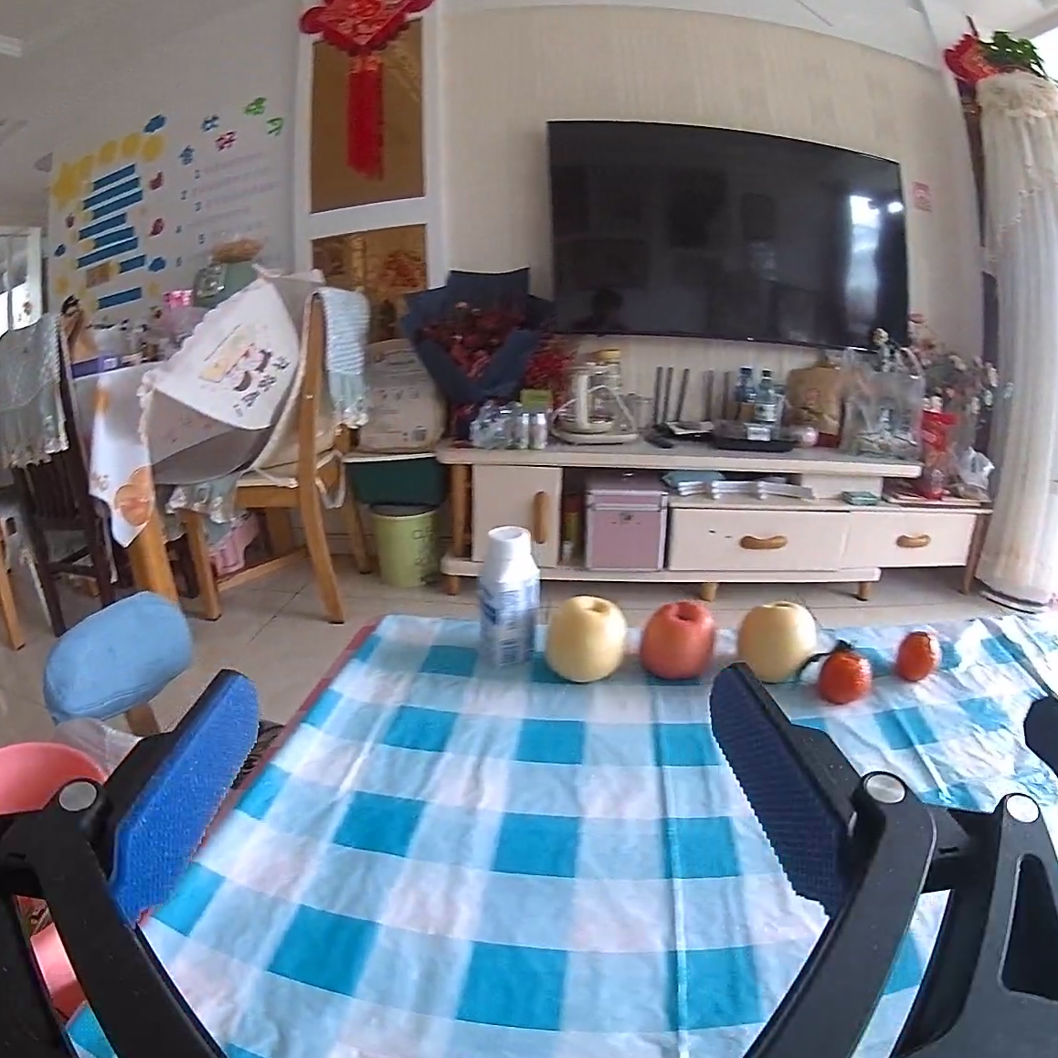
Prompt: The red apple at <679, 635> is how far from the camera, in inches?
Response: 19.4 in.

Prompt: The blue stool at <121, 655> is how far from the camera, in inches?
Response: 23.5 in.

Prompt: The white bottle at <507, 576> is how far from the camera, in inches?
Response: 20.5 in.

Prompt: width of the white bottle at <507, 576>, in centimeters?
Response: 5.7 cm.

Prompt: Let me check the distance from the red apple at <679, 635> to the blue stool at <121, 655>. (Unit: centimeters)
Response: 66.2 cm.

